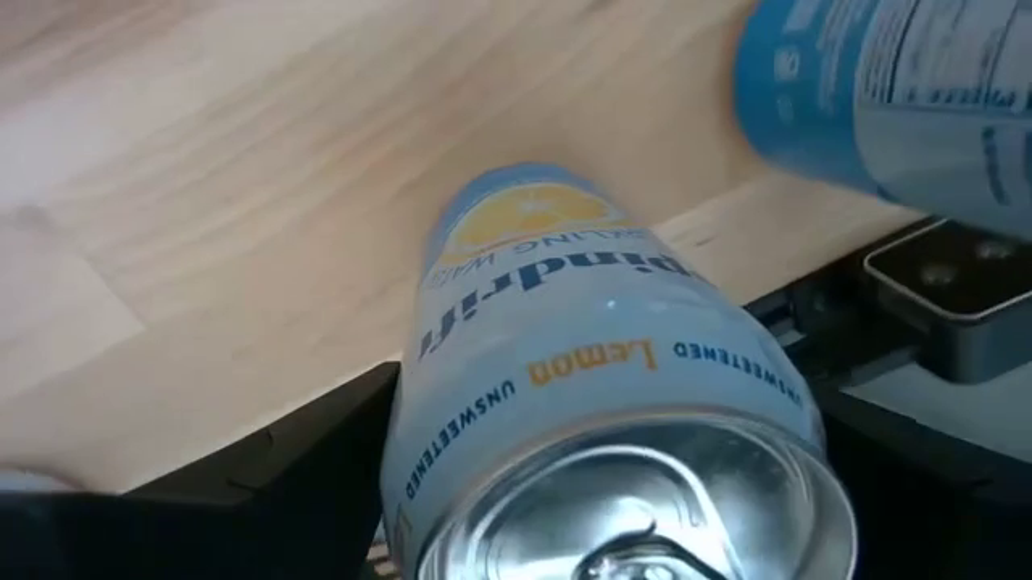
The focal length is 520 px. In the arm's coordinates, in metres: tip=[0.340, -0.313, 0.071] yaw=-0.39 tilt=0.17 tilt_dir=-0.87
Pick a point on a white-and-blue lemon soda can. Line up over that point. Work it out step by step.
White-and-blue lemon soda can: at (597, 371)
Where the gripper would land: (568, 385)
Offset right in the picture ~ -0.007 m (measured parallel to the ground, though from here the point appears right of the landing spot)
Offset up in the picture ~ 0.030 m
Picture right, in the arm's axes = (cos(yaw), sin(yaw)) = (cos(-0.39), sin(-0.39)) = (0.925, -0.380)
Picture up, in the arm's axes = (-sin(yaw), cos(yaw)) = (0.380, 0.925)
Move = offset right * picture right + offset up * picture up = -0.007 * (0.925, -0.380) + 0.030 * (0.380, 0.925) = (0.005, 0.030) m
Target = tip + move = (0.340, -0.313) + (0.005, 0.030) = (0.345, -0.283) m
Length of the move = sqrt(0.005**2 + 0.030**2) = 0.030 m
Lined up before the move (within 0.02 m)? 0.030 >= 0.02, so no
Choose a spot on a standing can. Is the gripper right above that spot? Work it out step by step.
Standing can: at (887, 97)
Where the gripper would land: (568, 385)
Offset right in the picture ~ 0.066 m
Offset up in the picture ~ 0.056 m
Picture right, in the arm's axes = (cos(yaw), sin(yaw)) = (cos(-0.39), sin(-0.39)) = (0.925, -0.380)
Picture up, in the arm's axes = (-sin(yaw), cos(yaw)) = (0.380, 0.925)
Move = offset right * picture right + offset up * picture up = 0.066 * (0.925, -0.380) + 0.056 * (0.380, 0.925) = (0.082, 0.027) m
Target = tip + move = (0.340, -0.313) + (0.082, 0.027) = (0.422, -0.286) m
Length of the move = sqrt(0.082**2 + 0.027**2) = 0.086 m
Lined up (within 0.02 m)? 0.086 >= 0.02, so no
